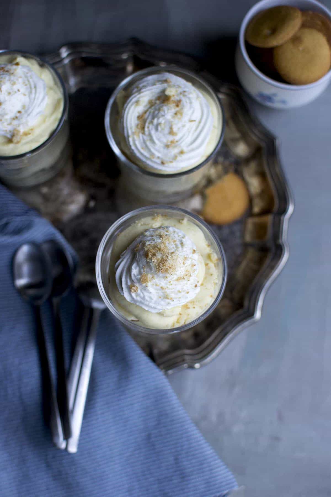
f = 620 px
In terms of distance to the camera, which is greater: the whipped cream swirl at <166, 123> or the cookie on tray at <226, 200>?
cookie on tray
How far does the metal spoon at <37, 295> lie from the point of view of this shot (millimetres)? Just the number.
449
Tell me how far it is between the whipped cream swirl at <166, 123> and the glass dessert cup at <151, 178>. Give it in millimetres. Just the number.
40
